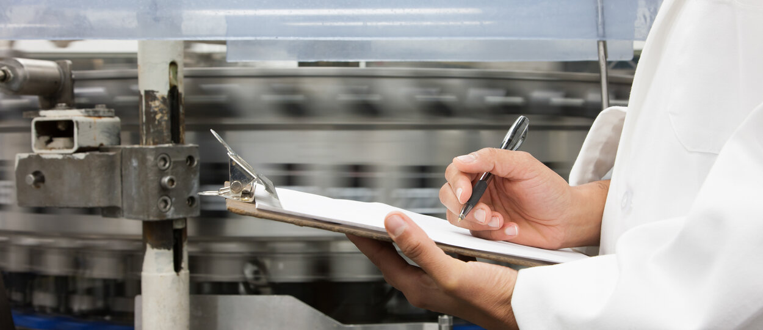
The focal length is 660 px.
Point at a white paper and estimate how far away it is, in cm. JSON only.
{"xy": [378, 214], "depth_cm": 54.9}
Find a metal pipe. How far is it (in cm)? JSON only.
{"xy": [603, 75], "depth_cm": 83.0}
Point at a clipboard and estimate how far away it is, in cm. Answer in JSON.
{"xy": [290, 210], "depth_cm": 46.2}
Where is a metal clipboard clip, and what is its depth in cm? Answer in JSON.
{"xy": [243, 179], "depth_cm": 48.1}
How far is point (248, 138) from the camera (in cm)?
83.9
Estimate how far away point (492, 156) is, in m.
0.579
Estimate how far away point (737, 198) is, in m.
0.419
